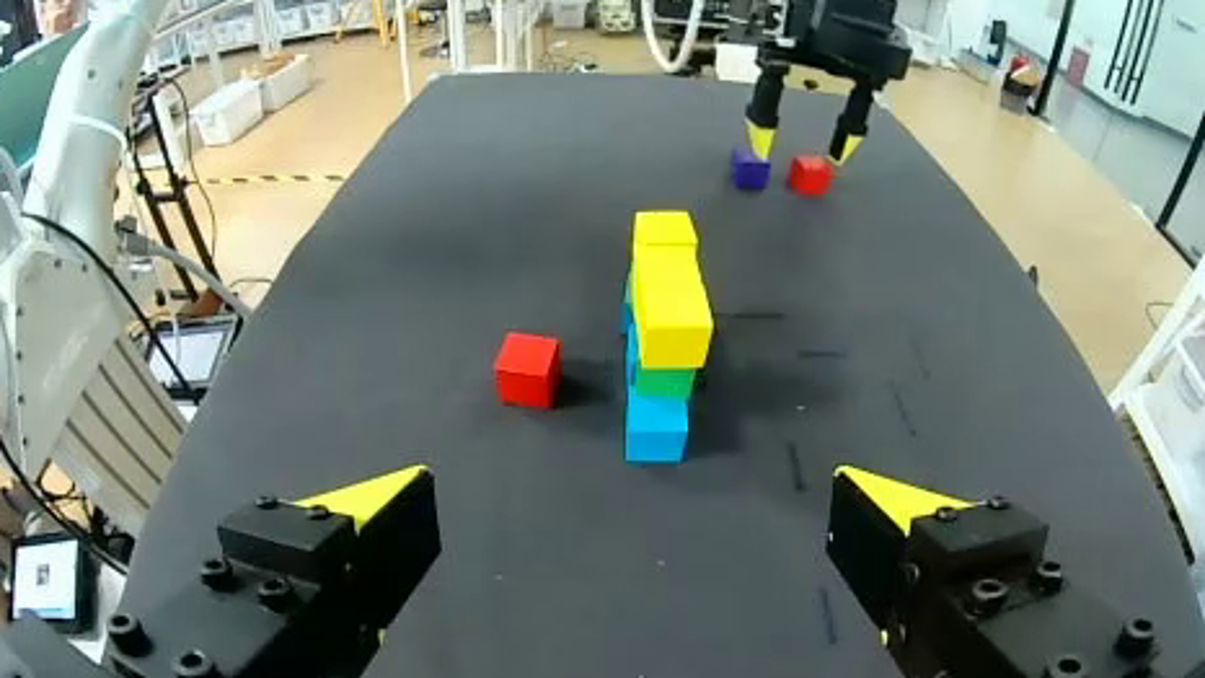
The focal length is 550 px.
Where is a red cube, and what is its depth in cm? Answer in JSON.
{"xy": [528, 360], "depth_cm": 29.6}
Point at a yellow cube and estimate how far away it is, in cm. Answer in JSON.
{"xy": [673, 304], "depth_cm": 25.1}
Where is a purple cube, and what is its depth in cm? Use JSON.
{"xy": [748, 166], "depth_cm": 50.6}
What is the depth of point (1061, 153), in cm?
300.3
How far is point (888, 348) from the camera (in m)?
0.36
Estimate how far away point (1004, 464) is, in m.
0.29
